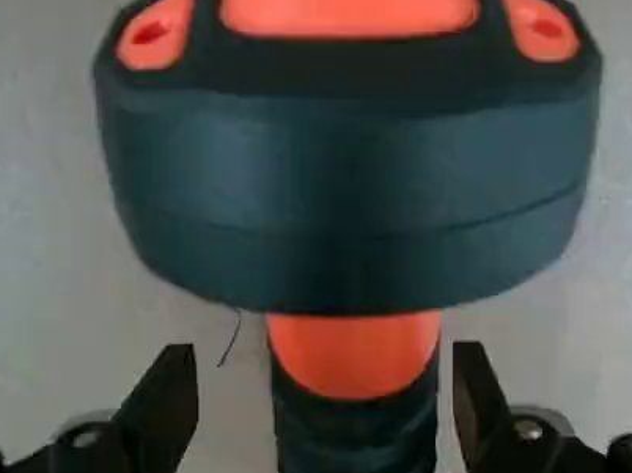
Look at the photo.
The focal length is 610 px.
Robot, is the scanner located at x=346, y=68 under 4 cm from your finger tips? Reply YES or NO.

NO

